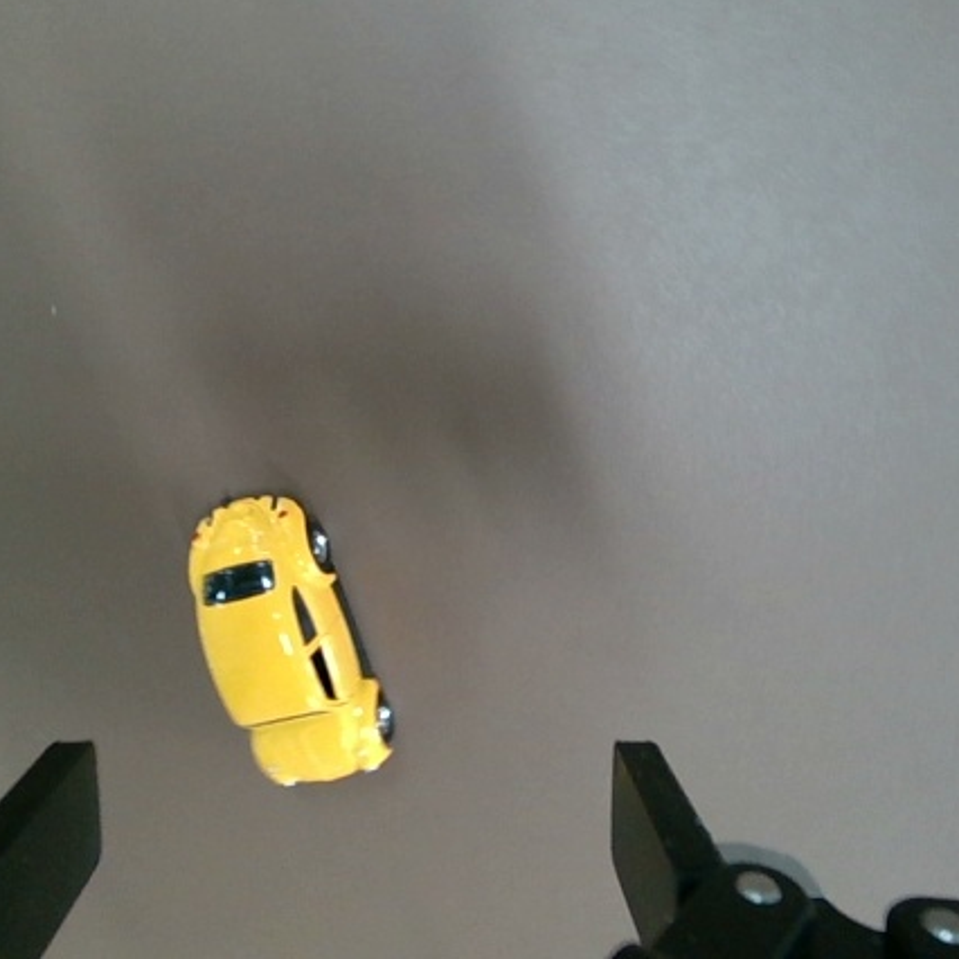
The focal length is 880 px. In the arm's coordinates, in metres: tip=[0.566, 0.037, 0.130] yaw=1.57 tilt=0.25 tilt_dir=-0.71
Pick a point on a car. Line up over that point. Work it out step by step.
Car: at (284, 644)
Spot straight below the gripper: (448, 502)
Gap right in the image ~ -0.047 m
Gap up in the image ~ -0.037 m
Image right, in the arm's axes = (cos(yaw), sin(yaw)) = (cos(1.57), sin(1.57)) = (0.001, 1.000)
Image up, in the arm's axes = (-sin(yaw), cos(yaw)) = (-1.000, 0.001)
Move = gap right * image right + gap up * image up = -0.047 * (0.001, 1.000) + (-0.037) * (-1.000, 0.001) = (0.037, -0.047) m
New position = tip + move = (0.566, 0.037) + (0.037, -0.047) = (0.603, -0.010) m
Length of the move = sqrt(0.037**2 + (-0.047)**2) = 0.060 m
Lined up to begin with (within 0.02 m)? 0.060 >= 0.02, so no
